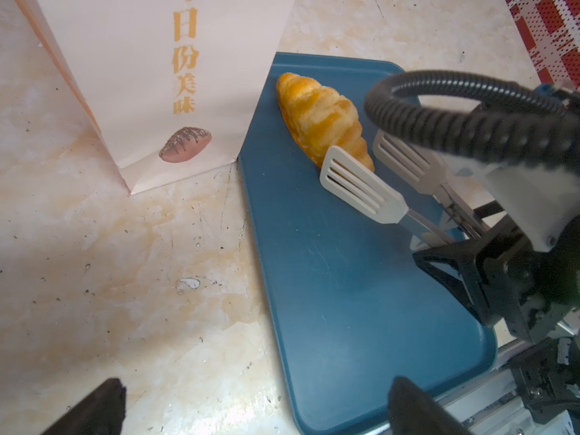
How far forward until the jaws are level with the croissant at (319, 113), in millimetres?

223 millimetres

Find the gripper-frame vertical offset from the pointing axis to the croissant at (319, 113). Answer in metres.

0.071 metres up

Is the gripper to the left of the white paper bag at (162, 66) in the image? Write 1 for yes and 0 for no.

0

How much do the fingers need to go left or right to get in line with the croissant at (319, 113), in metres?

0.064 metres to the right

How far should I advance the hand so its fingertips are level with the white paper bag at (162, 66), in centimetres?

10.3 centimetres

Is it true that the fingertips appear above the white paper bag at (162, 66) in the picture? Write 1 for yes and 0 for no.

0

